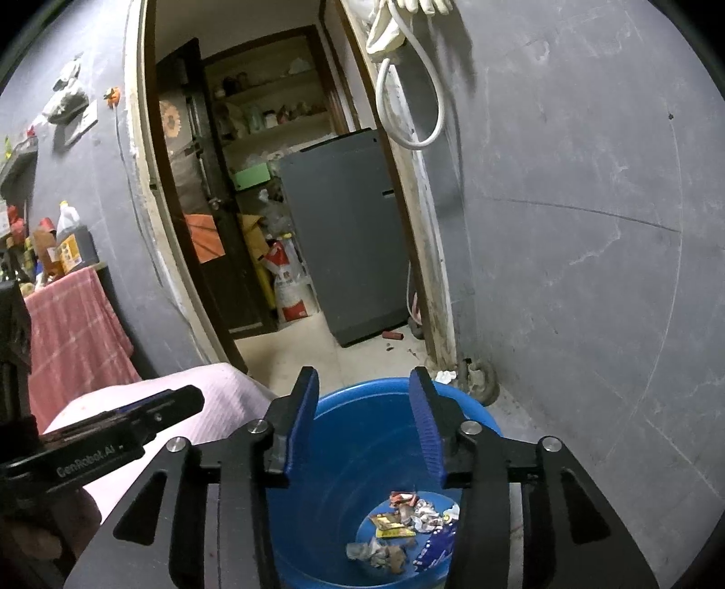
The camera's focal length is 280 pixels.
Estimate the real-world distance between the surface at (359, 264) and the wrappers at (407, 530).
948 millimeters
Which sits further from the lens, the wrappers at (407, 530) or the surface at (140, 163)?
the surface at (140, 163)
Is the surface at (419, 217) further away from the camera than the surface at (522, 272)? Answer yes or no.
yes
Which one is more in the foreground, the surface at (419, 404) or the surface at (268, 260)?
the surface at (419, 404)
